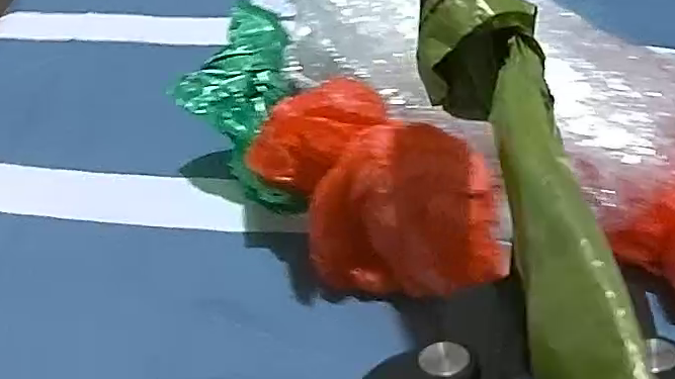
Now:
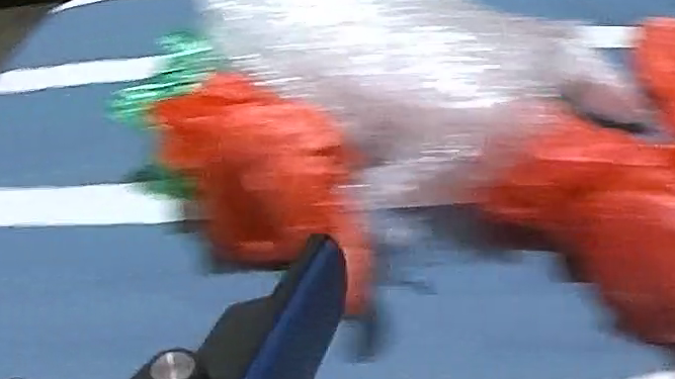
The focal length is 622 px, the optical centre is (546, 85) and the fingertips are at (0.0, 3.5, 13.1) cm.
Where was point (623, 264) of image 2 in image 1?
out of view
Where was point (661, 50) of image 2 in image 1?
out of view
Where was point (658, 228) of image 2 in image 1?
out of view
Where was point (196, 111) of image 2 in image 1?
[326, 128]
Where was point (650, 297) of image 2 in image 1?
out of view
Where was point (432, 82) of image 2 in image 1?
[578, 122]
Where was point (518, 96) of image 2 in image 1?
[655, 145]
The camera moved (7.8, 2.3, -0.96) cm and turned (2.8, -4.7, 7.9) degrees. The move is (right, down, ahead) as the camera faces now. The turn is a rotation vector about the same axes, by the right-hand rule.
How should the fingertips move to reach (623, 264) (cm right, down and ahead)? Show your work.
Match in image 1: out of view, so can't triangulate
Estimated depth ≈ 20.3 cm
Right of the camera ≈ 2.6 cm
Down from the camera ≈ 6.0 cm
Offset = (right, down, depth) − fingertips = (2.6, 6.0, 20.3) − (0.0, 3.5, 13.1) = (2.6, 2.5, 7.2) cm
Between the fingers? no
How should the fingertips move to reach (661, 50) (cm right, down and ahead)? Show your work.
Match in image 1: out of view, so can't triangulate
Estimated depth ≈ 33.5 cm
Right of the camera ≈ 6.3 cm
Down from the camera ≈ -2.0 cm
Offset = (right, down, depth) − fingertips = (6.3, -2.0, 33.5) − (0.0, 3.5, 13.1) = (6.3, -5.5, 20.4) cm
Between the fingers? no
